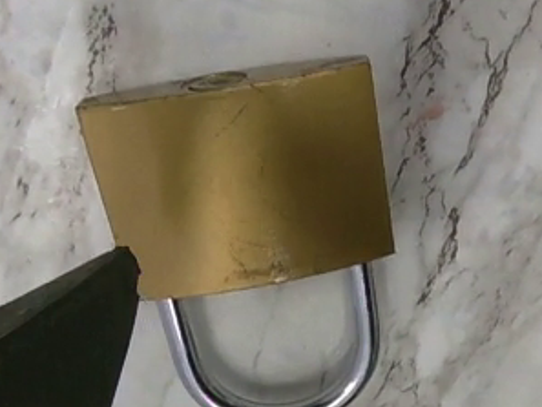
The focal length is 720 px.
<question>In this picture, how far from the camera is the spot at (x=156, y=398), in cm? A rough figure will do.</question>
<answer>21</answer>
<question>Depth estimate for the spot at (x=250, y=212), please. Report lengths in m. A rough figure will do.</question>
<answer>0.17</answer>
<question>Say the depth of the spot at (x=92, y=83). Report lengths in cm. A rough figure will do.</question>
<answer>18</answer>
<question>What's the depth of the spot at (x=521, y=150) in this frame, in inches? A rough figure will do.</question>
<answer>7</answer>
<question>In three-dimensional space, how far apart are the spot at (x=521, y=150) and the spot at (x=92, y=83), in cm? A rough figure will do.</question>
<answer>11</answer>
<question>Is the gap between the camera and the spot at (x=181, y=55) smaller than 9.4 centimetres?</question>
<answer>no</answer>
